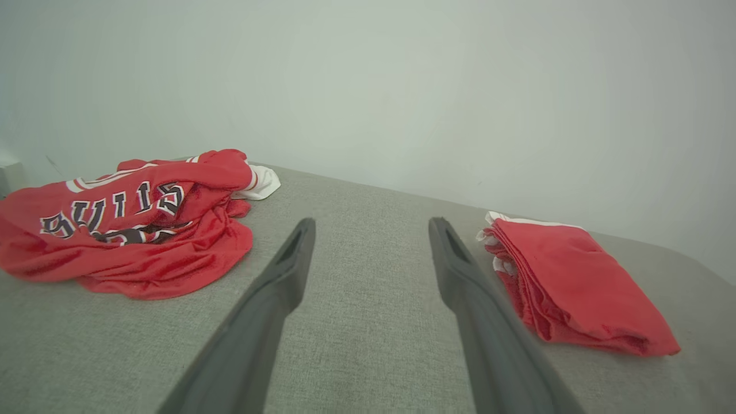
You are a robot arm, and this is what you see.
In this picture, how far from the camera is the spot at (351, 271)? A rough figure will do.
Depth: 28 centimeters.
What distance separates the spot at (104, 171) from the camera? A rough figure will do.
Its depth is about 67 centimeters.
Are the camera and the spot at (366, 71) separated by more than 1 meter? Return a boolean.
False
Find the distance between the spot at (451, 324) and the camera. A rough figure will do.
Looks like 25 centimeters.
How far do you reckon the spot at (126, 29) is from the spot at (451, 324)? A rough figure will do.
Roughly 80 centimeters in a straight line.
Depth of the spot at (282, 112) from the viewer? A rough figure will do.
It's roughly 60 centimeters from the lens.
